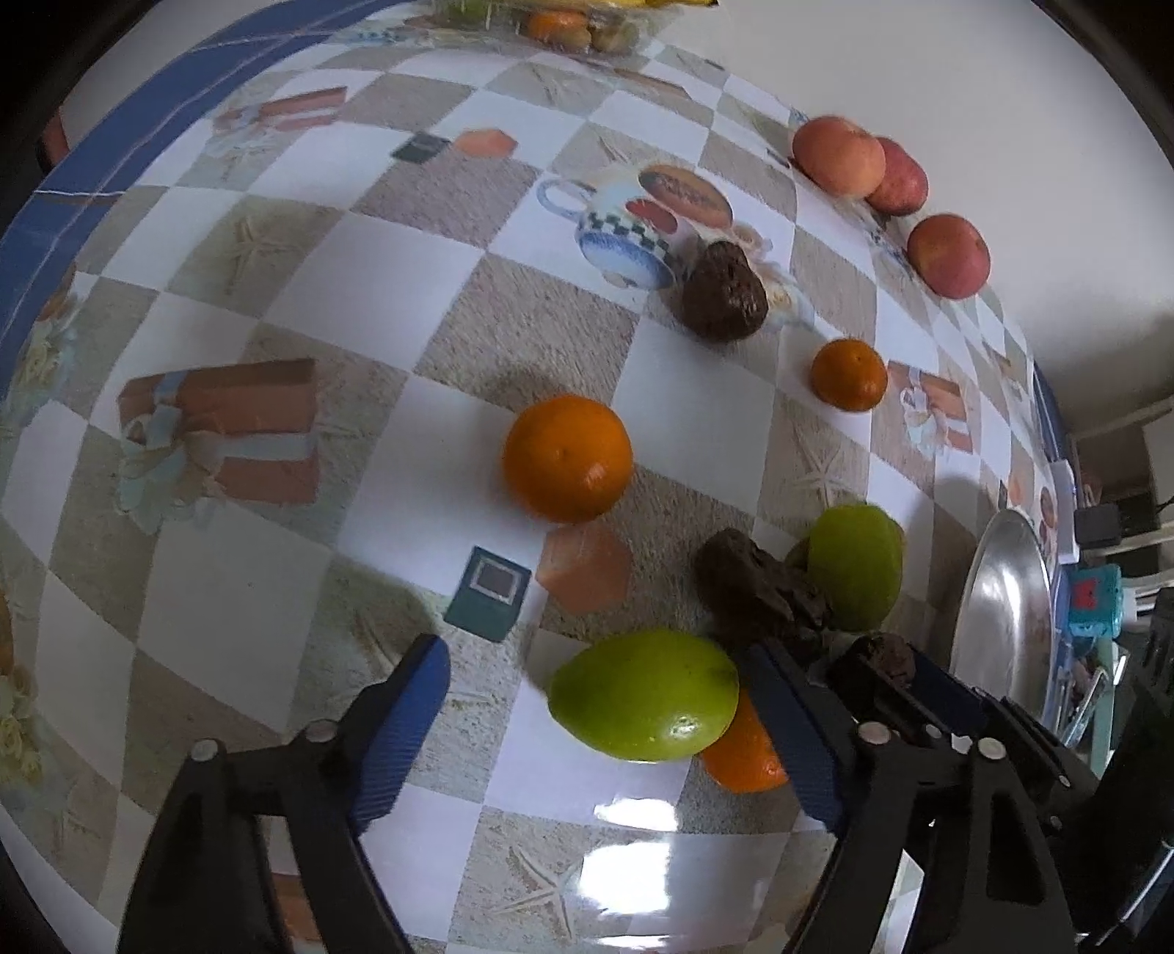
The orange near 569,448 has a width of 3.5 cm.
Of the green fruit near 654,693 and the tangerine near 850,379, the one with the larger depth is the tangerine.
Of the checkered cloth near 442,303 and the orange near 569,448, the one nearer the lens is the orange.
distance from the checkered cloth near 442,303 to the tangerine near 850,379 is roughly 16.8 cm
